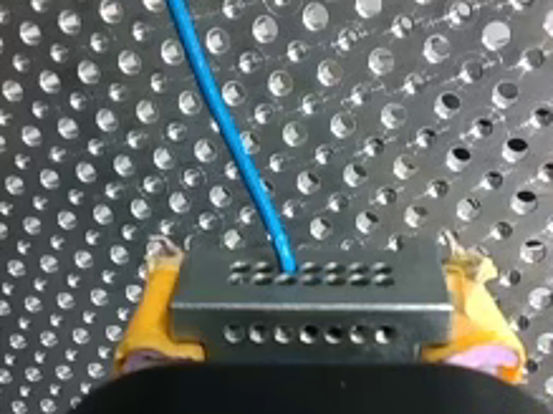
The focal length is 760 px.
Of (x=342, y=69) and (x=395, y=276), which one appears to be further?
(x=342, y=69)

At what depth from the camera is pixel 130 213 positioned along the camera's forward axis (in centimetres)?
33.4

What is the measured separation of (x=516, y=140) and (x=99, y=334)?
0.708ft

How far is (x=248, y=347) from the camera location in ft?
0.368

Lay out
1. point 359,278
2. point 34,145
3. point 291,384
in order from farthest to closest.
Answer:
point 34,145
point 359,278
point 291,384

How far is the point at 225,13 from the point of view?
0.929ft

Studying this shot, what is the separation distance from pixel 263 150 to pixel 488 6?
99 millimetres

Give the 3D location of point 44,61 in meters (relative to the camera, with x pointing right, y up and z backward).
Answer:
(-0.094, 0.059, -0.319)

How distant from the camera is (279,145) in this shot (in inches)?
11.63

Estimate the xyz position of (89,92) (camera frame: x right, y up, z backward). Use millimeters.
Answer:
(-76, 46, -317)

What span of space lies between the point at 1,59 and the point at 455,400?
0.952 ft

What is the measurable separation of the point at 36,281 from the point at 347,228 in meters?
0.161

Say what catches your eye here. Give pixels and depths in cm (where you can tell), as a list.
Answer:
- grey connector [306, 304]: 11.0 cm
- blue cable [210, 92]

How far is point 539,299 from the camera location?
284 mm

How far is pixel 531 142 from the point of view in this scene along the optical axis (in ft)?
0.857

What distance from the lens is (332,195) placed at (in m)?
0.296

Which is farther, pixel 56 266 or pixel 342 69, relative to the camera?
pixel 56 266

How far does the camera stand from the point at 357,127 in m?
0.281
